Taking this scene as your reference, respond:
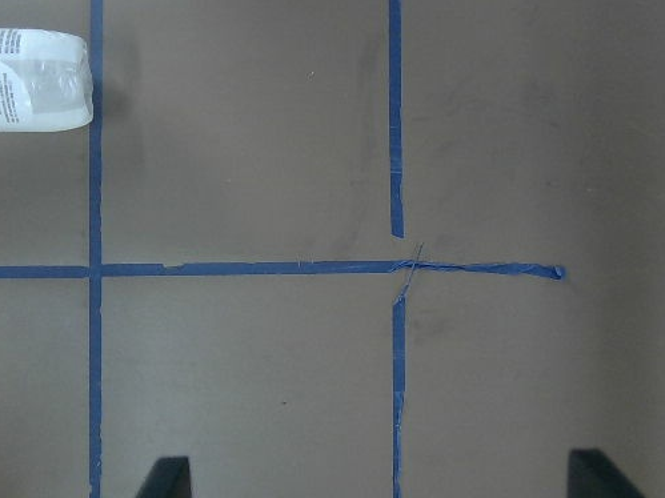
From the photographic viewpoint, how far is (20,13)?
1.635 feet

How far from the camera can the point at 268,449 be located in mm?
502

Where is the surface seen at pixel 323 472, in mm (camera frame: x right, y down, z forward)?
(-8, 181, 502)

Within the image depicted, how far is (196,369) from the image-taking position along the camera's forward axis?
50.1 centimetres

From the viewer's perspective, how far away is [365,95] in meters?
0.504

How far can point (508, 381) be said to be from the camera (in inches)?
19.90

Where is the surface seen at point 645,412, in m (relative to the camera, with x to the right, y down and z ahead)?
(0.256, 0.134, 0.507)

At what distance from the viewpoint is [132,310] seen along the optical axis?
499 mm

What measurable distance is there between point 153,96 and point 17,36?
0.345ft

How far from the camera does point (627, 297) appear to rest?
19.98 inches

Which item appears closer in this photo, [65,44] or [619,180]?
[65,44]

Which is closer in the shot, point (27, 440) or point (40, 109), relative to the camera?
point (40, 109)

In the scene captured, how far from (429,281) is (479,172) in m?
0.098

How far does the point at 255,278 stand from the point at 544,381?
0.819 ft

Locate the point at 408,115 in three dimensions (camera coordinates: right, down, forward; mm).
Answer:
(62, -109, 505)

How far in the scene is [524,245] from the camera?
50.6 cm

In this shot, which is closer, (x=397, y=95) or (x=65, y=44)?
(x=65, y=44)

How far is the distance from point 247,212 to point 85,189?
132 millimetres

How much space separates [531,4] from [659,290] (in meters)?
0.257

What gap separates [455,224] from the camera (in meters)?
0.505

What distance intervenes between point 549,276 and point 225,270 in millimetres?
264
